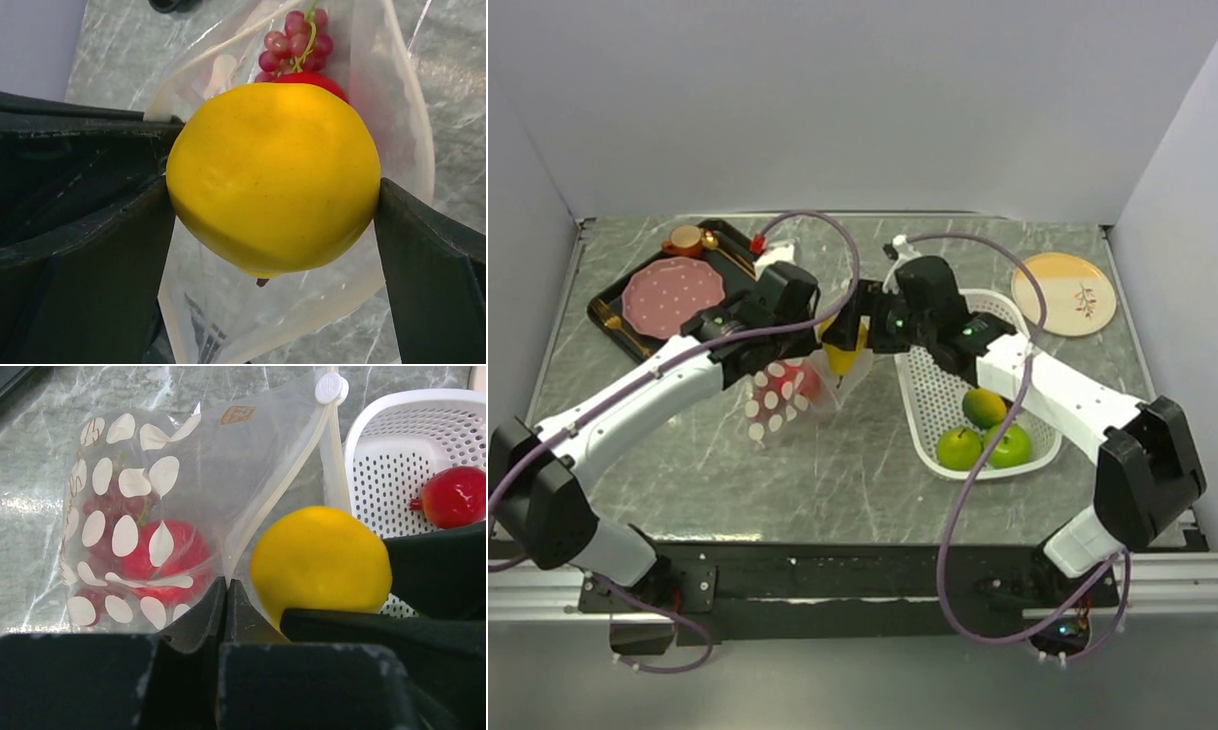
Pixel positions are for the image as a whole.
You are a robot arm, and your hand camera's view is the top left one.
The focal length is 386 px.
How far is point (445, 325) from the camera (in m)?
0.078
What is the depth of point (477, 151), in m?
0.273
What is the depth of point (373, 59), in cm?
31.8
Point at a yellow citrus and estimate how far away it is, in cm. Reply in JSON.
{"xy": [273, 175], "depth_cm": 11.5}
